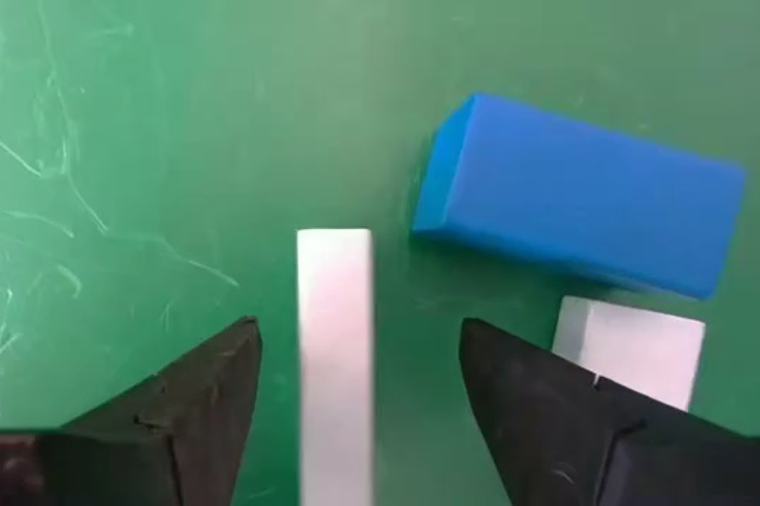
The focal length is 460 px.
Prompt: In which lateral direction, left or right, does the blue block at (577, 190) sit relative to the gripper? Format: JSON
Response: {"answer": "right"}

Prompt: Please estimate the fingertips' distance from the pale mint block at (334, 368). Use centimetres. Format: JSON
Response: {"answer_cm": 1.6}

